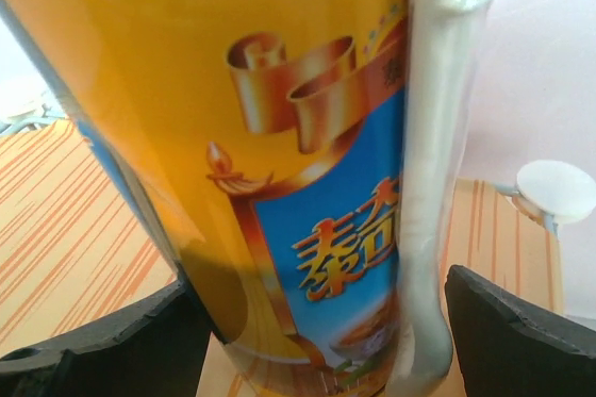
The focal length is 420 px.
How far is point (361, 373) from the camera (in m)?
0.116
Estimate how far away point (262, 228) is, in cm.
6.6
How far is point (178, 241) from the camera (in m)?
0.074
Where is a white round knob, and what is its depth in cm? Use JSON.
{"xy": [559, 188], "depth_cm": 18.8}
